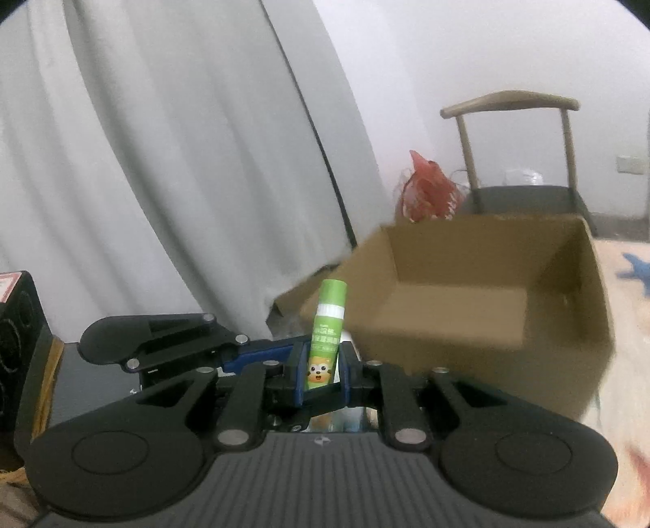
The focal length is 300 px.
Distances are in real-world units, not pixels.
Query: How far are the spot at (226, 382) and the spot at (323, 364) from each other?
Result: 5.9 centimeters
Query: Which is at a greater distance from the camera, the spot at (370, 206) or the spot at (323, 364)?
Result: The spot at (370, 206)
Query: Need to know the nearer one: the spot at (219, 139) or the spot at (443, 116).
Result: The spot at (443, 116)
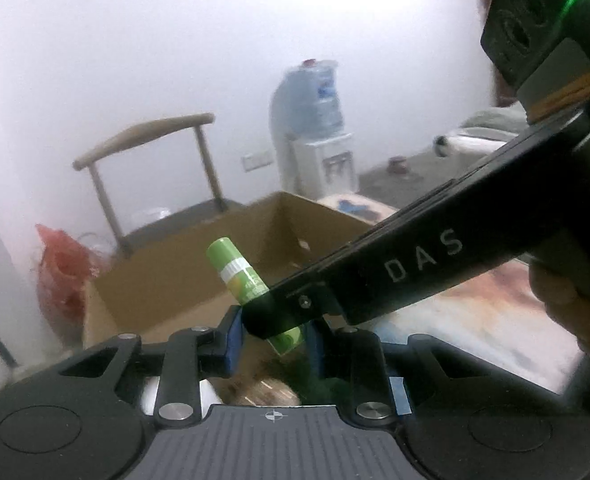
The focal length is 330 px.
Query: How far are the spot at (410, 94) and the spot at (433, 252) from each other?
Result: 239.5 centimeters
Query: Which is at a greater distance from the camera, the spot at (102, 162) or the spot at (276, 186)?
Result: The spot at (276, 186)
Query: Need to know the nearer one: the spot at (170, 127) or the spot at (410, 94).
Result: The spot at (170, 127)
